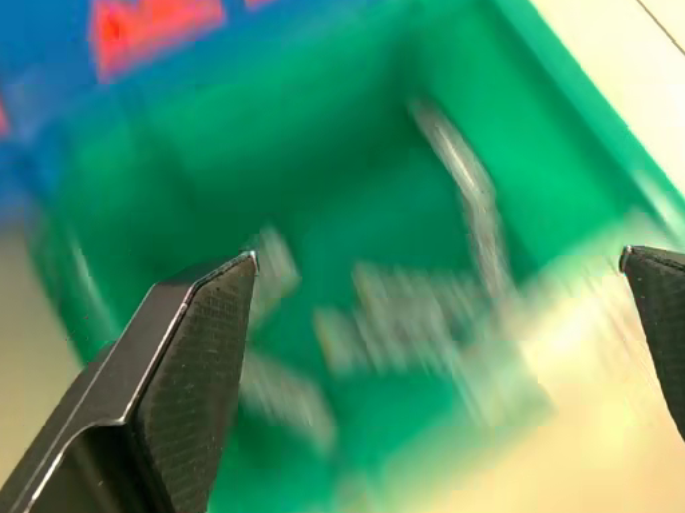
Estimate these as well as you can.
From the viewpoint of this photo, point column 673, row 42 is 24.1 cm away.
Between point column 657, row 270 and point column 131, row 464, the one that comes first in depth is point column 131, row 464.
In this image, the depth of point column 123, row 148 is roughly 17.2 cm.
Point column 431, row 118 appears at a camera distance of 20.7 cm.
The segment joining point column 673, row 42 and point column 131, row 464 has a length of 28.6 cm.
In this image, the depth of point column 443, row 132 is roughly 20.7 cm.
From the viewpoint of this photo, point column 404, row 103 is 20.8 cm away.
